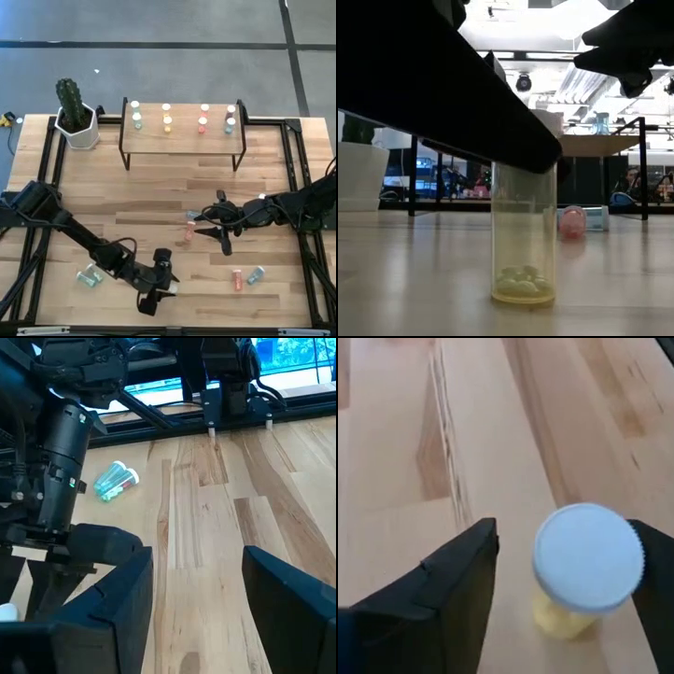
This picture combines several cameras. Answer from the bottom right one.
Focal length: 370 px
Prompt: What distance separates the white cap at (587, 558) from the camera?
Response: 83 mm

Prompt: How broad is the white cap at (587, 558)?
Response: 25 mm

